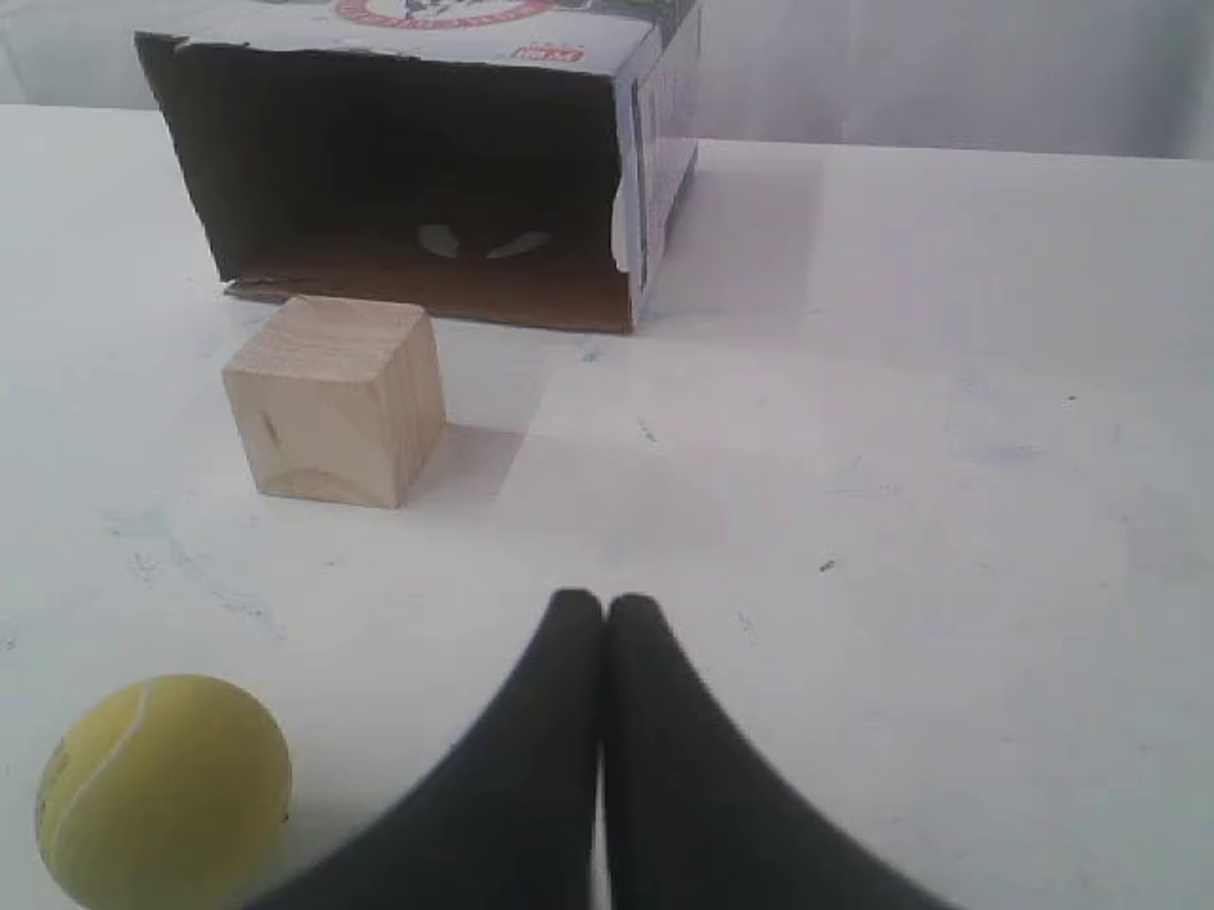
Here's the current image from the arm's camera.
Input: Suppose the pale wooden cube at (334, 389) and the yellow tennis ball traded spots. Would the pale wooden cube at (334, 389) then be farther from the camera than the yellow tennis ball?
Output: no
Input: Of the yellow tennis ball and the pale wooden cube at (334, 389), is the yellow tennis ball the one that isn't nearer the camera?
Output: no
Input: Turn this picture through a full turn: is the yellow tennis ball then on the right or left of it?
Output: left
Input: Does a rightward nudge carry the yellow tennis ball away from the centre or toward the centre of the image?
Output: toward the centre
